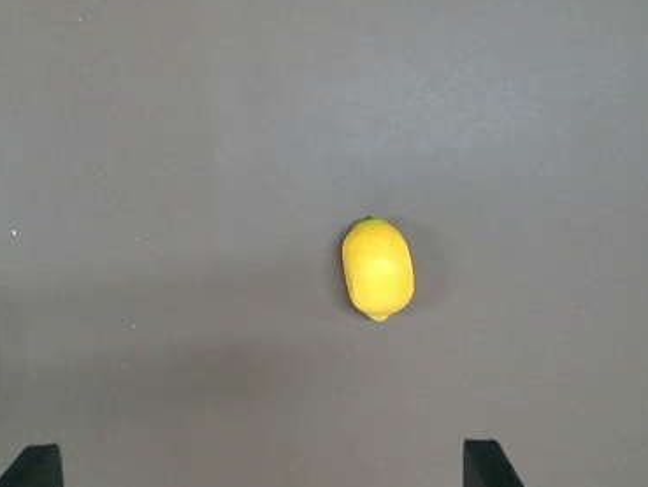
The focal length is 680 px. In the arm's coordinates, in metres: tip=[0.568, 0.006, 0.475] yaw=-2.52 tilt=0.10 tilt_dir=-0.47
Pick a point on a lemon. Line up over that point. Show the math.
Lemon: at (376, 248)
Where the gripper would land: (316, 256)
Gap right in the picture ~ 0.053 m
Gap up in the picture ~ 0.011 m
Picture right, in the arm's axes = (cos(yaw), sin(yaw)) = (cos(-2.52), sin(-2.52)) = (-0.813, -0.582)
Picture up, in the arm's axes = (-sin(yaw), cos(yaw)) = (0.582, -0.813)
Move = gap right * picture right + gap up * picture up = 0.053 * (-0.813, -0.582) + 0.011 * (0.582, -0.813) = (-0.037, -0.040) m
Target = tip + move = (0.568, 0.006) + (-0.037, -0.040) = (0.531, -0.034) m
Length of the move = sqrt((-0.037)**2 + (-0.040)**2) = 0.054 m
Lined up to begin with (within 0.02 m)? 0.054 >= 0.02, so no
